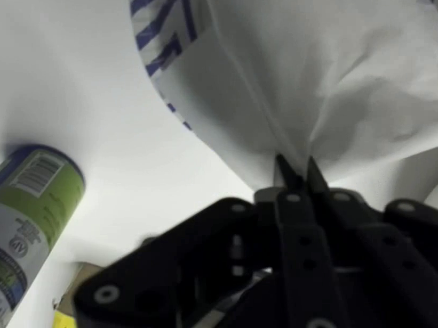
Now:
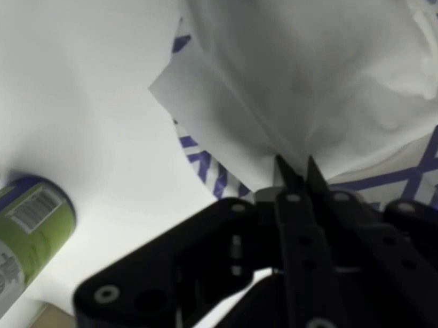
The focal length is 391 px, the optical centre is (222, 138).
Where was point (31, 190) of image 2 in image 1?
[29, 158]
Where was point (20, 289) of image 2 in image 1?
[46, 248]
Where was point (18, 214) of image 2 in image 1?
[22, 181]
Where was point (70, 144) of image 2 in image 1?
[54, 104]
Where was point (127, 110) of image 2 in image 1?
[100, 54]
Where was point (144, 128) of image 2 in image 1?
[123, 68]
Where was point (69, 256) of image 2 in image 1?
[87, 215]
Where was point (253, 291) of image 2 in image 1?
on the gripper
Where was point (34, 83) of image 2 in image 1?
out of view
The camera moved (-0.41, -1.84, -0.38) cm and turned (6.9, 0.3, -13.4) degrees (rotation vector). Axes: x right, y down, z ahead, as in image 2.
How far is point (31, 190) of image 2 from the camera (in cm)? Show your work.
In image 1: (29, 158)
Lens distortion: small
Without the rotation = (29, 158) rotated by (-6.9, -0.3, 13.4) degrees = (20, 159)
Disparity in y = 159 - 190 = -31 px
Pixels from centre = 159 - 138 = 21 px
Depth = (focal length * move down - pixels from centre * move ahead) / disparity = (391 * (-1.84) - 21 * (-0.38)) / (-31) = (-719.44 - (-7.98)) / (-31) = -711.46 / (-31) = 23.0 cm
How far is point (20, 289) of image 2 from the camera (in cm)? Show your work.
In image 1: (46, 248)
Lens distortion: small
Without the rotation = (46, 248) rotated by (-6.9, -0.3, 13.4) degrees = (10, 254)
Disparity in y = 254 - 289 = -35 px
Pixels from centre = 254 - 138 = 116 px
Depth = (focal length * move down - pixels from centre * move ahead) / disparity = (391 * (-1.84) - 116 * (-0.38)) / (-35) = (-719.44 - (-44.08)) / (-35) = -675.36 / (-35) = 19.3 cm
